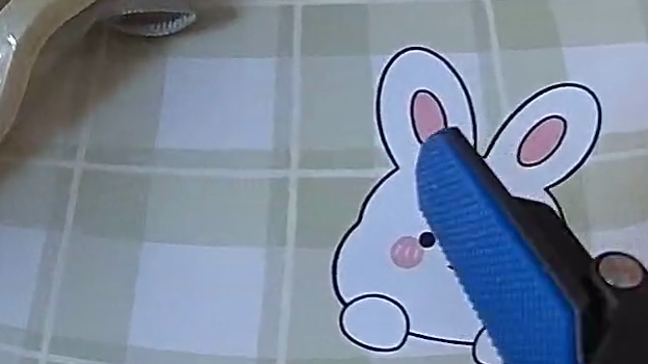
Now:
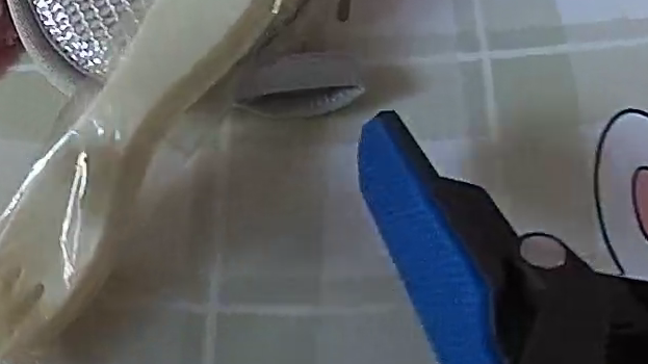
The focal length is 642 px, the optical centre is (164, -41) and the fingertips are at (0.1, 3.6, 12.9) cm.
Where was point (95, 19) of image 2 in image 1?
out of view
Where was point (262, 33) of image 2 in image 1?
out of view
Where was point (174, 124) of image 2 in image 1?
[55, 34]
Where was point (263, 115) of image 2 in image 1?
[125, 32]
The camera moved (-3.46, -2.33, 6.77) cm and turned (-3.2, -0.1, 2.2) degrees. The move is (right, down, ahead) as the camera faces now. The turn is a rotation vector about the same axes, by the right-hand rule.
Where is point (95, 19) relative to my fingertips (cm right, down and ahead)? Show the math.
Match in image 1: out of view, so can't triangulate
Depth ≈ 15.7 cm
Right of the camera = (x − centre x) × depth / focal length = (95 − 164) × 15.7 / 642 = -1.7 cm
Down from the camera = (y − centre y) × depth / focal length = (19 − (-41)) × 15.7 / 642 = 1.5 cm
From the fingertips = (right, down, depth) − fingertips = (-1.7, 1.5, 15.7) − (0.1, 3.6, 12.9) = (-1.8, -2.1, 2.8) cm
Between the fingers? no
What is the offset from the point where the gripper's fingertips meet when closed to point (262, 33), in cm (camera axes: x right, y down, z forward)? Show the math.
Match in image 1: out of view, so can't triangulate
Depth ≈ 13.9 cm
Right of the camera = (x − centre x) × depth / focal length = (262 − 164) × 13.9 / 642 = 2.1 cm
Down from the camera = (y − centre y) × depth / focal length = (33 − (-41)) × 13.9 / 642 = 1.6 cm
From the fingertips = (right, down, depth) − fingertips = (2.1, 1.6, 13.9) − (0.1, 3.6, 12.9) = (2.0, -2.0, 1.0) cm
Between the fingers? maybe
